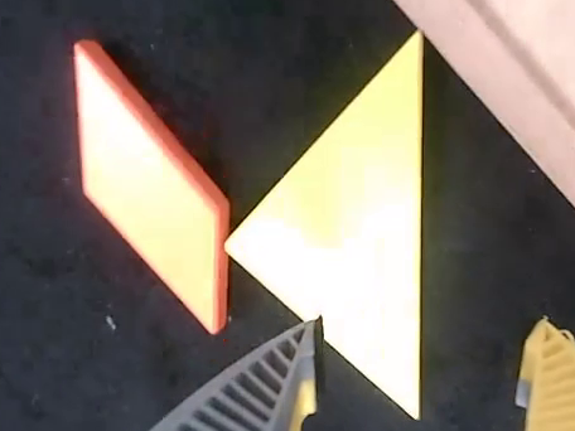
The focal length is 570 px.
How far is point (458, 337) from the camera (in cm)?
15.5
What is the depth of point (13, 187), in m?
0.153
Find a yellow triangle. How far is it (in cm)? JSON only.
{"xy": [352, 238], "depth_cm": 14.6}
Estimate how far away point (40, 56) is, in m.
0.140
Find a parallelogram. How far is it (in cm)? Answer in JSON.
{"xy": [150, 182], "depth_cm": 14.6}
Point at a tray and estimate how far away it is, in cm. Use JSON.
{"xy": [568, 145], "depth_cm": 13.2}
